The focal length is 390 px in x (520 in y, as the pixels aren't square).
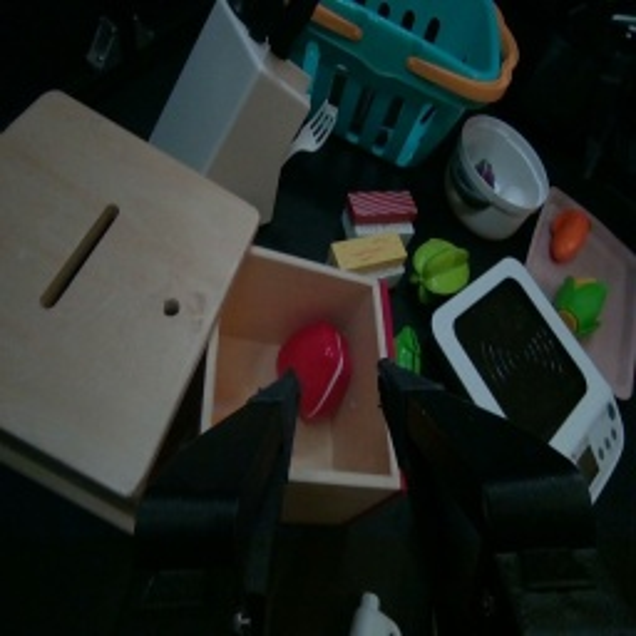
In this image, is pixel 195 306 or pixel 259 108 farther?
pixel 259 108

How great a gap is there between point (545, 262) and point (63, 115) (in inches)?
17.97

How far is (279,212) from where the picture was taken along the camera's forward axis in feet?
1.178

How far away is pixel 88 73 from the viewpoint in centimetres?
35.0

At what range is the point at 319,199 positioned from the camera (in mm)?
377

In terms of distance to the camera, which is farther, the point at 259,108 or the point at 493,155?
the point at 493,155

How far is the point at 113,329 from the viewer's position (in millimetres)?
184

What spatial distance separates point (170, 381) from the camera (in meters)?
0.183

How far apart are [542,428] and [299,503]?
212 millimetres

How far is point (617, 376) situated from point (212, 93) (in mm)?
450

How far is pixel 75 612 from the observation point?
0.218 m

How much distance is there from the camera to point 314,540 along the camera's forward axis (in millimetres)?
263

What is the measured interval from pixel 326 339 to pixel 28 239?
172mm

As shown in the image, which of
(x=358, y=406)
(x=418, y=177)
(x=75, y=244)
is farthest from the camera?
(x=418, y=177)

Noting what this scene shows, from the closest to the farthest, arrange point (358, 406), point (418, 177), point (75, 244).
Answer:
point (75, 244) < point (358, 406) < point (418, 177)

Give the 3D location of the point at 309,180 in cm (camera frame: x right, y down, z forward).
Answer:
(-1.0, -10.4, 38.4)

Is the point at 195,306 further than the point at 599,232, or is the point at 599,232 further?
the point at 599,232

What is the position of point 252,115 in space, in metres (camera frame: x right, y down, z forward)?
(-0.052, -0.119, 0.300)

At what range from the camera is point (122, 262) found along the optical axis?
0.197 meters

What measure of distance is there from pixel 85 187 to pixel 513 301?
0.339 m

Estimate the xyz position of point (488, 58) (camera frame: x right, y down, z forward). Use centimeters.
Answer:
(16.8, -19.7, 38.5)

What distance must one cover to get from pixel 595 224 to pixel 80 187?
0.549 m

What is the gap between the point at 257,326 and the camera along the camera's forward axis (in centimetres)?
28.4
